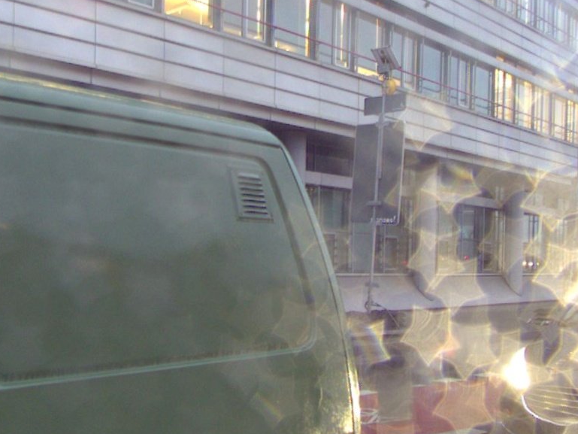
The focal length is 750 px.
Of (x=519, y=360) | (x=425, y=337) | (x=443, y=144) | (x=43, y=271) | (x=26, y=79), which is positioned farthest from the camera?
(x=443, y=144)

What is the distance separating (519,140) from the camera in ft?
81.9

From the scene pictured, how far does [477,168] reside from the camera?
83.1 feet

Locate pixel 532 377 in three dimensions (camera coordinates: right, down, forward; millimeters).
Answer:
(1770, 1141, 5635)

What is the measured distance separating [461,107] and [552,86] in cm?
677

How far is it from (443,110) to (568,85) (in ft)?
29.3

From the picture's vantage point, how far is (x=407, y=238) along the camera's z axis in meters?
22.3

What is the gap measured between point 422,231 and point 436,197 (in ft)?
3.29

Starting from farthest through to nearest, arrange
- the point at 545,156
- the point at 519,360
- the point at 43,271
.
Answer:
1. the point at 545,156
2. the point at 519,360
3. the point at 43,271

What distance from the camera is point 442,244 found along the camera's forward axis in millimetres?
25076

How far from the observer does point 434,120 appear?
20.9 m

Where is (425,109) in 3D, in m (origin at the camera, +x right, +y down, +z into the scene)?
(3.53, -2.70, 20.48)

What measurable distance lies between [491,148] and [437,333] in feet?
29.6

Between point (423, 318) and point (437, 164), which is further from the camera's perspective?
point (437, 164)

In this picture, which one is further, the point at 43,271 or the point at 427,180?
the point at 427,180

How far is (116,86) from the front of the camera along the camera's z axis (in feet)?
5.91

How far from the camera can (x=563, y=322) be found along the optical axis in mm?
6330

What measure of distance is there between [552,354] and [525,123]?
20636 millimetres

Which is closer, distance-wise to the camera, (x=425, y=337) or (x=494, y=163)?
(x=425, y=337)

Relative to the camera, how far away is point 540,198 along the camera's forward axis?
29407mm

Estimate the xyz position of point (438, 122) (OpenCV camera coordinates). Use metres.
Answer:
(4.01, -2.42, 21.10)

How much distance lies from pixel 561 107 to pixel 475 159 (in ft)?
26.2

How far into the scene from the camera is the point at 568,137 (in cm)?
2790
